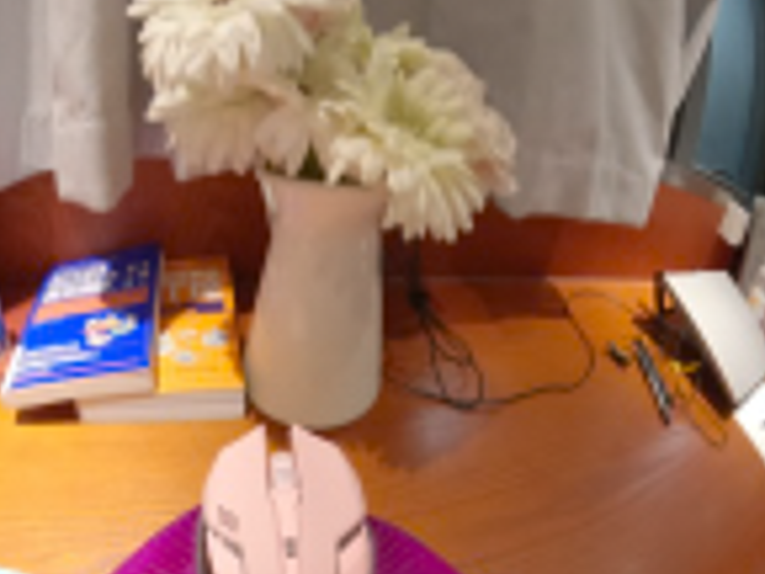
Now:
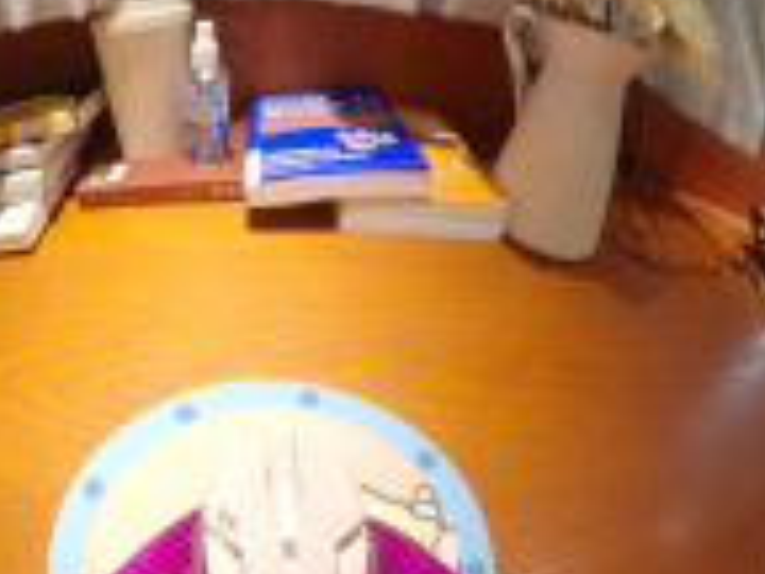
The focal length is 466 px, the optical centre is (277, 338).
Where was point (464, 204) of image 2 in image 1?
[196, 390]
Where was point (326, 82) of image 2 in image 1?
[113, 245]
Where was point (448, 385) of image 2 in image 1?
out of view
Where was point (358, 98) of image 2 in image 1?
[133, 267]
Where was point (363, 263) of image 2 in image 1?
[95, 456]
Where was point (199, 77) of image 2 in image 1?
out of view
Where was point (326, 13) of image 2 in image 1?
hidden
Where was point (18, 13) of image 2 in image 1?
out of view
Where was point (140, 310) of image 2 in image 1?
out of view
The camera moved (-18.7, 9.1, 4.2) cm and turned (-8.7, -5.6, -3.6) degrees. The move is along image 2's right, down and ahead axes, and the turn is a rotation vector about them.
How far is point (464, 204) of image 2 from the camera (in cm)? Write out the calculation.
In image 1: (196, 390)
Lens distortion: too large to triangulate
Estimated depth ≈ 35.0 cm
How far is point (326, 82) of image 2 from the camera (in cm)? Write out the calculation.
In image 1: (113, 245)
Lens distortion: too large to triangulate
Estimated depth ≈ 46.7 cm
